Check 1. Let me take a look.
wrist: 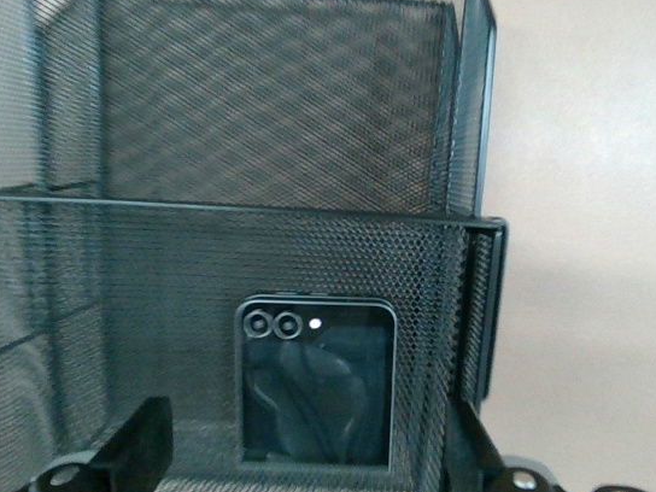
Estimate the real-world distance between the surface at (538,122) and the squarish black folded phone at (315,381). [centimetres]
approx. 24.4 cm
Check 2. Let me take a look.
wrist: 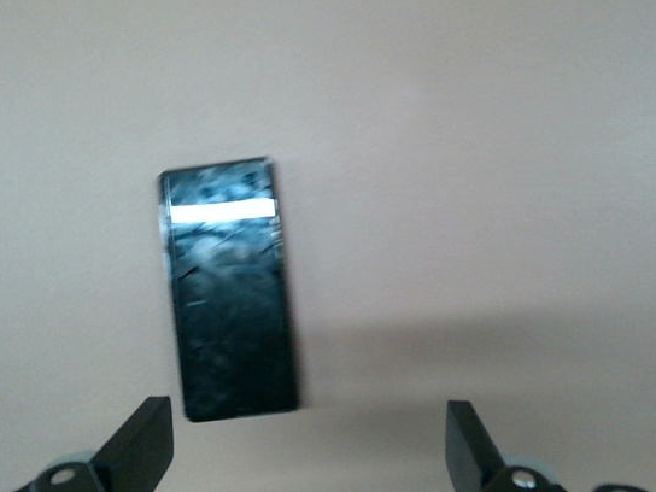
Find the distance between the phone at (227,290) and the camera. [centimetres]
approx. 28.6 cm
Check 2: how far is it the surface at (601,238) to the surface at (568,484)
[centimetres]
approx. 15.6 cm
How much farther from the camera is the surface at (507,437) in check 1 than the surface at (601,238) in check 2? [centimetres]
8.0 cm
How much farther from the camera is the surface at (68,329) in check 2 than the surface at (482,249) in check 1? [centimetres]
9.2 cm
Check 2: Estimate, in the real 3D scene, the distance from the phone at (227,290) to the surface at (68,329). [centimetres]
approx. 10.8 cm
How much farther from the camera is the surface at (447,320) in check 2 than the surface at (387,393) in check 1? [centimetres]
7.8 cm
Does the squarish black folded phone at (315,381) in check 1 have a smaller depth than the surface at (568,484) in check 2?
yes
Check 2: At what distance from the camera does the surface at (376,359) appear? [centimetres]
approx. 29.3 cm
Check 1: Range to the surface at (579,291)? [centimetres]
approx. 34.7 cm
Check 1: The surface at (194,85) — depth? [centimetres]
approx. 32.6 cm
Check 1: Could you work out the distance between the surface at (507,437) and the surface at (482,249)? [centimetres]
approx. 23.3 cm
